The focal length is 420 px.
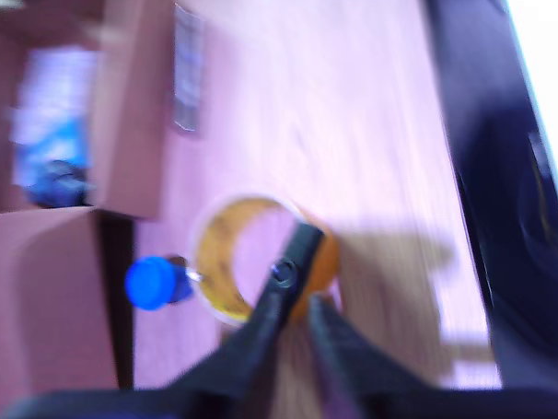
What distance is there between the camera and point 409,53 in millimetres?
283

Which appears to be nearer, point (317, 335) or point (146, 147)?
point (317, 335)

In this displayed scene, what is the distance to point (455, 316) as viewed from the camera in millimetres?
239

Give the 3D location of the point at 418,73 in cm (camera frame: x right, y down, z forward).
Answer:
(9.2, -9.0, 27.7)

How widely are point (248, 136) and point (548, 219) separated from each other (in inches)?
8.09

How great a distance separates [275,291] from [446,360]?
4.23 inches

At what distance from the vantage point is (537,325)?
0.223m

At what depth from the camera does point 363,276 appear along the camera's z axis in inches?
10.42

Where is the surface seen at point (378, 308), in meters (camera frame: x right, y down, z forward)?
(0.062, 0.062, 0.257)

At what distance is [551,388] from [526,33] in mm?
205

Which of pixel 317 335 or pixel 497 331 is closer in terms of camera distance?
pixel 317 335

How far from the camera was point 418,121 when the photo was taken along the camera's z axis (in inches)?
10.65

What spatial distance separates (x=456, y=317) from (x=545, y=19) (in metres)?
0.186

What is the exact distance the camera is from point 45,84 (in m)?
0.433

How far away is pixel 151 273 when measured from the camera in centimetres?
28.2

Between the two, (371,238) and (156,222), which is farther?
(156,222)

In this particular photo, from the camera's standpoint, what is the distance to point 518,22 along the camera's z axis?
10.16 inches
